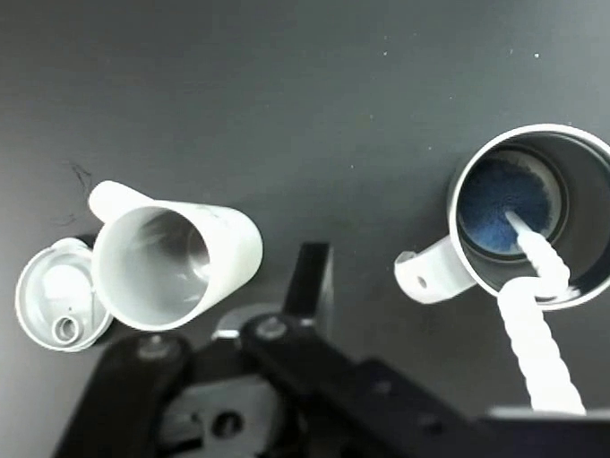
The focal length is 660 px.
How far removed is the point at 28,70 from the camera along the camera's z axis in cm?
59.9

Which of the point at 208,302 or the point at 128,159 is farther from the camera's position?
the point at 128,159

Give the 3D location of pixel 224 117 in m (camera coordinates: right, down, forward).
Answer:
(-0.067, -0.094, 0.561)

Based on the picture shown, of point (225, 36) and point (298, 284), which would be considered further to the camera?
point (225, 36)

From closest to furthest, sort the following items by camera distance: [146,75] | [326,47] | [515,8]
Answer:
[515,8] → [326,47] → [146,75]

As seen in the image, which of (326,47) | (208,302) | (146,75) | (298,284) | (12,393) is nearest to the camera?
(298,284)

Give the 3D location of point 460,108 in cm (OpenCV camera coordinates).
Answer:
(12.5, -9.8, 51.5)

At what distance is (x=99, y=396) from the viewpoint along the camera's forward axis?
0.102m

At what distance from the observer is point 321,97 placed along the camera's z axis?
1.775 feet

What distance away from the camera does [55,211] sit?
0.602 meters

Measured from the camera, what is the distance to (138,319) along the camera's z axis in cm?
45.5

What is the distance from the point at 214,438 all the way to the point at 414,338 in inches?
17.17

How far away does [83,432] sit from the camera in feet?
0.312

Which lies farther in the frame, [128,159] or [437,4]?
[128,159]

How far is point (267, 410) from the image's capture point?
4.67 inches

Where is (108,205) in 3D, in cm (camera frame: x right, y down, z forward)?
(-13.5, -1.7, 47.8)

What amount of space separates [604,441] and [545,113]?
0.454 metres

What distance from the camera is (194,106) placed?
0.566 m

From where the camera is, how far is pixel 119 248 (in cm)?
47.3

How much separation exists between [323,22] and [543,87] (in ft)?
0.611

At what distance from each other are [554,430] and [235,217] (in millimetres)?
445

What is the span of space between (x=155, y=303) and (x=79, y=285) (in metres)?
0.125

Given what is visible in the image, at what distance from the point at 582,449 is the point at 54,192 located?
1.889 ft
